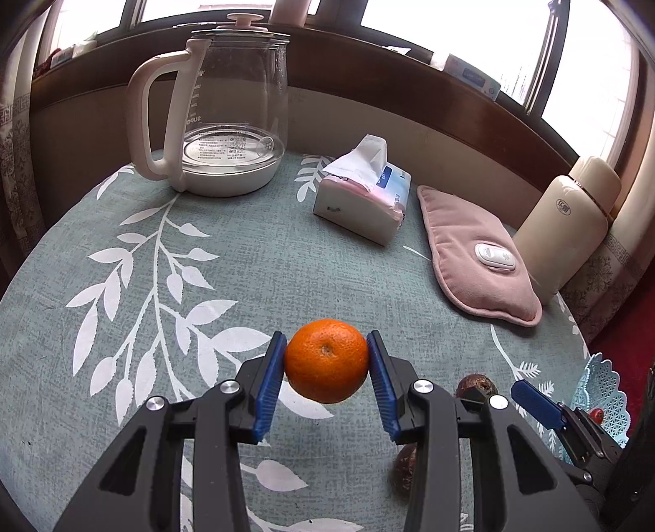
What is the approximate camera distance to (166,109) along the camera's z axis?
1.155ft

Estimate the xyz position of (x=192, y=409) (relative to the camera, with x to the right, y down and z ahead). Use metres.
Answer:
(-0.044, 0.047, 0.066)

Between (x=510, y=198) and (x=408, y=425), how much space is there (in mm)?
620

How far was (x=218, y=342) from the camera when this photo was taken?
152 mm

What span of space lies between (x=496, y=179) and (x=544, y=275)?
275 mm

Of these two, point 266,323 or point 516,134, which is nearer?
point 266,323

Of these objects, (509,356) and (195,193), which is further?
(195,193)

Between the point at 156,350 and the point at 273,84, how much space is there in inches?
10.62

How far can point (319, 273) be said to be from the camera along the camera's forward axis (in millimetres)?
216

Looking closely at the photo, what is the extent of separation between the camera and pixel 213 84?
19.6 cm

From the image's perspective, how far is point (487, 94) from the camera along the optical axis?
334 mm

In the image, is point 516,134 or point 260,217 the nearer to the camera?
point 260,217

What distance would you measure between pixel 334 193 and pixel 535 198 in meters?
0.566

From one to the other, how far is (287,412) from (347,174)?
227 mm

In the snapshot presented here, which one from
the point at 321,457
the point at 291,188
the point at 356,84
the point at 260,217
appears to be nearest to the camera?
the point at 321,457

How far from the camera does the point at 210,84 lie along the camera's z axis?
0.195 metres

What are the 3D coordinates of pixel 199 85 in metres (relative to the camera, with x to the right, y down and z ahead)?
(-0.131, -0.187, 0.192)

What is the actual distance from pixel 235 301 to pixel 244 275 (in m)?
0.026

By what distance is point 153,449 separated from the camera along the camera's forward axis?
43mm

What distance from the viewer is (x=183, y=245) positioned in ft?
0.641

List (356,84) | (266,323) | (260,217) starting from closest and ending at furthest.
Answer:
(266,323) < (260,217) < (356,84)

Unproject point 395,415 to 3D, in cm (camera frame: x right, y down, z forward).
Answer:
(2.1, 4.6, 6.8)

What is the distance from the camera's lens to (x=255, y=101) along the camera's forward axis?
23.0 centimetres
